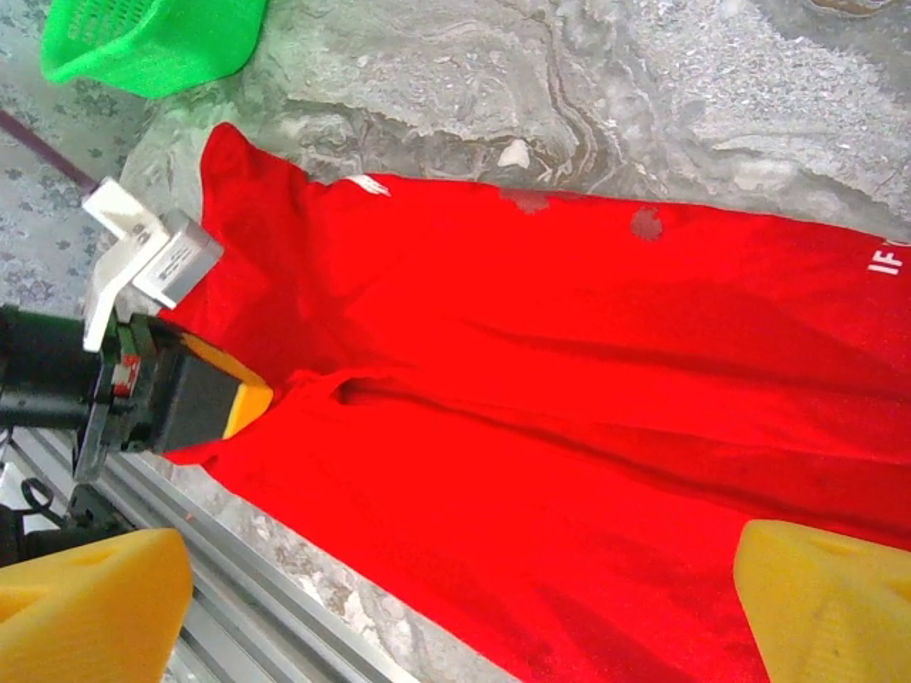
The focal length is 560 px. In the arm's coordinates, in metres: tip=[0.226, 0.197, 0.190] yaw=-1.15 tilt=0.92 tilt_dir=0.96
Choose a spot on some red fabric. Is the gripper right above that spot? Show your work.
Red fabric: pixel (535, 419)
Spot straight below the gripper: (693, 529)
Offset right in the picture ~ -0.067 m
Offset up in the picture ~ 0.053 m
Picture right, in the arm's axes = (cos(yaw), sin(yaw)) = (cos(-1.15), sin(-1.15)) = (0.408, -0.913)
Picture up, in the arm's axes = (-sin(yaw), cos(yaw)) = (0.913, 0.408)
Move = offset right * picture right + offset up * picture up = -0.067 * (0.408, -0.913) + 0.053 * (0.913, 0.408) = (0.021, 0.083) m
New position = tip + move = (0.226, 0.197) + (0.021, 0.083) = (0.247, 0.280) m
Distance to move = sqrt(0.021**2 + 0.083**2) = 0.086 m
Lined up (within 0.02 m)? 0.086 >= 0.02, so no
